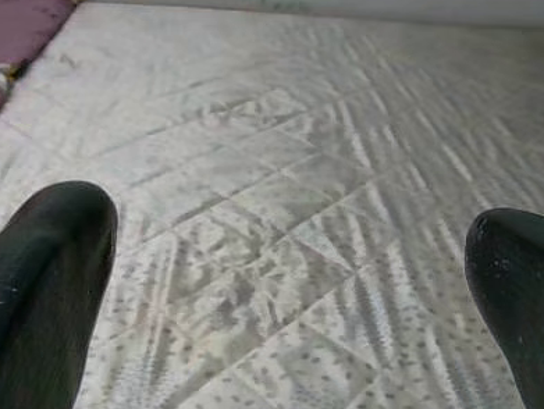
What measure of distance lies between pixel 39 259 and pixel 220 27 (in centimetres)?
119.6

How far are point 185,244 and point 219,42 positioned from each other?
626mm

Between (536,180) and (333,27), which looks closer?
(536,180)

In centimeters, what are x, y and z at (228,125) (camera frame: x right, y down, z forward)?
(-6.6, -11.8, 85.3)

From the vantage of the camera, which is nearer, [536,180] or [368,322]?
[368,322]

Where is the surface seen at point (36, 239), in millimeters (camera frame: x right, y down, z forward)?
(-32, 5, 75)

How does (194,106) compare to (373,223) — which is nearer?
(373,223)

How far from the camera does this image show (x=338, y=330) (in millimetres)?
544

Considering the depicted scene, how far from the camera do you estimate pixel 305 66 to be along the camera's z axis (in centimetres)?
106.9

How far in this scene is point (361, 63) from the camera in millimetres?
1109

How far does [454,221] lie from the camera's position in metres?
0.709

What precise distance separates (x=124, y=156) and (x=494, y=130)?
590mm

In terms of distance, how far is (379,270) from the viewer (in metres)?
0.618

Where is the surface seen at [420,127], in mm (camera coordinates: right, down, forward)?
(237, -123, 909)

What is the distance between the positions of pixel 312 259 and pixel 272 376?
0.531ft

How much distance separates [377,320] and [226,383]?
0.539ft

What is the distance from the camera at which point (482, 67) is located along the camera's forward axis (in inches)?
45.44

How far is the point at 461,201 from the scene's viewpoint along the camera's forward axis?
74.9 cm

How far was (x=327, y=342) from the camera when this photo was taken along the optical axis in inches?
20.91

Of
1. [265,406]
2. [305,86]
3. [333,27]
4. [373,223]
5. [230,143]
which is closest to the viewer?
[265,406]

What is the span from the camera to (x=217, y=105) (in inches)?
35.64

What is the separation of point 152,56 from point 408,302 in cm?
69.3

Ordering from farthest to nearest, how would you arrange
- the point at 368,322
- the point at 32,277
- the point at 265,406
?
1. the point at 368,322
2. the point at 265,406
3. the point at 32,277
